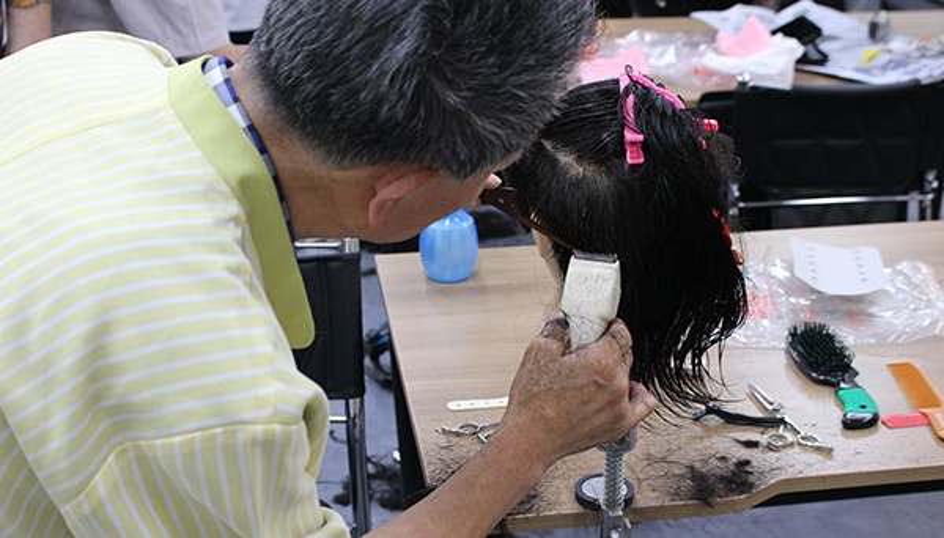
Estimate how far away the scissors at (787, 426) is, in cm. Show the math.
Edges: (748, 385), (831, 453)
Actual span across the view ≈ 14.9 cm
Apparent span = √((831 - 748)² + (453 - 385)²) = 107 px
Focal length ≈ 1030 px
Depth = focal length × actual span / apparent span = 1030 × 14.9 / 107 = 143.4 cm
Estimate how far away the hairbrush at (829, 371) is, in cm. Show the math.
Edges: (796, 324), (876, 425)
Actual span across the view ≈ 19.5 cm
Apparent span = √((876 - 796)² + (425 - 324)²) = 129 px
Depth = focal length × actual span / apparent span = 1030 × 19.5 / 129 = 155.7 cm
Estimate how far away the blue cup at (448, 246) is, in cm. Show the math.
Edges: (459, 210), (458, 283)
Actual span across the view ≈ 13.2 cm
Apparent span = √((459 - 458)² + (283 - 210)²) = 73 px
Depth = focal length × actual span / apparent span = 1030 × 13.2 / 73 = 186.2 cm
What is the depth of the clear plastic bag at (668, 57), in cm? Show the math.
Edges: (602, 43), (735, 83)
Actual span across the view ≈ 40.9 cm
Apparent span = √((735 - 602)² + (83 - 43)²) = 139 px
Depth = focal length × actual span / apparent span = 1030 × 40.9 / 139 = 303.1 cm
